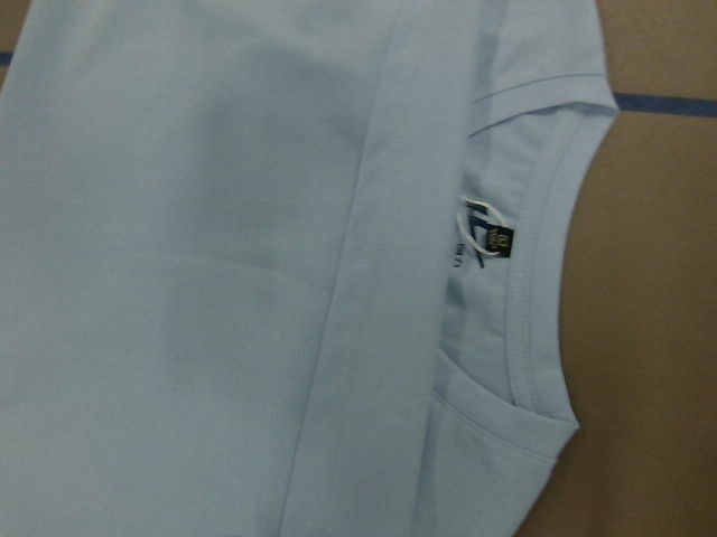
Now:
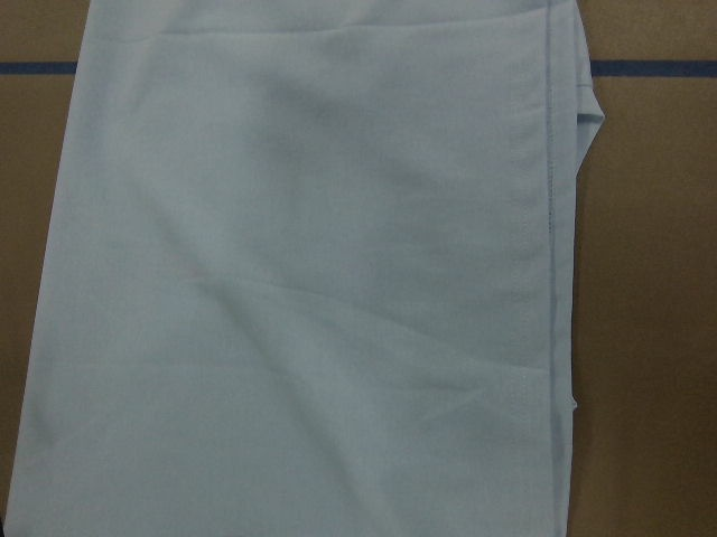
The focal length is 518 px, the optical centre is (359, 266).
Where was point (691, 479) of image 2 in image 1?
out of view
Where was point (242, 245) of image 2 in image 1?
[234, 284]
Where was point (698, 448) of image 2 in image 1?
out of view
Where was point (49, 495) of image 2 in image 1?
out of view
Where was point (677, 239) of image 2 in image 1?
out of view
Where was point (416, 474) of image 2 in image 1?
out of view
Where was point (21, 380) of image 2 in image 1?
out of view
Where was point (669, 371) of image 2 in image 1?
out of view
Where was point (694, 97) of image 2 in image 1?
out of view
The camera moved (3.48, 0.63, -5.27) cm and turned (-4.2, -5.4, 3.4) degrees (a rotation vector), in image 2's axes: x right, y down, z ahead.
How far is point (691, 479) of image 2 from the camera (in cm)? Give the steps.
Match in image 1: out of view, so can't triangulate
Estimated depth ~ 25.8 cm
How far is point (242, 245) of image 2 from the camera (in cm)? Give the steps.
Match in image 1: (234, 284)
Lens distortion: small
Corrected for the turn = (234, 284) rotated by (4.2, 5.4, -3.4) degrees = (285, 252)
Parallax in x = 285 - 242 = 43 px
Pixels from centre = 285 - 359 = -74 px
Depth = (focal length * move right - pixels from centre * move ahead) / parallax = (518 * 3.48 - (-74) * (-5.27)) / 43 = (1802.64 - 389.98) / 43 = 1412.66 / 43 = 32.9 cm
